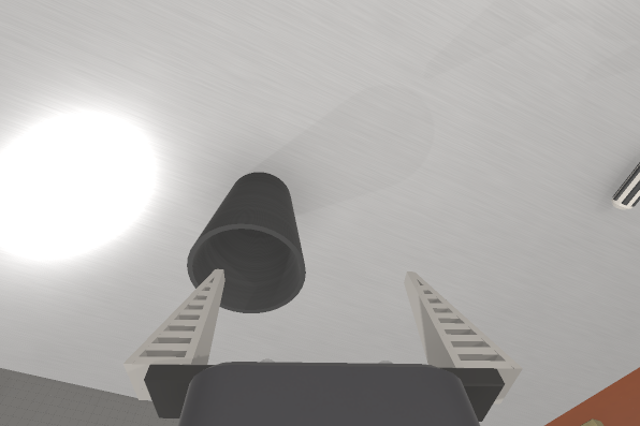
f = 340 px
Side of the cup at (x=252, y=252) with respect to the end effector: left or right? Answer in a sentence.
To line up with the cup at (x=252, y=252), the gripper must shift left.
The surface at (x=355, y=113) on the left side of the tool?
No.
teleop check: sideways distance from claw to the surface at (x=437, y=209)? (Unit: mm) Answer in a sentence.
Centering the tool tip on the surface at (x=437, y=209) calls for a sideways translation of 102 mm to the right.
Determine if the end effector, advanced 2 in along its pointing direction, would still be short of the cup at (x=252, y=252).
Yes.
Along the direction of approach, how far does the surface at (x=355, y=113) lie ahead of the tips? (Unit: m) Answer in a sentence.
The axial distance from the jaws to the surface at (x=355, y=113) is 0.111 m.
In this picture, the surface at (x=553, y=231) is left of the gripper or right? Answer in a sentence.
To bring the tool in line with the surface at (x=553, y=231), nudge it right.
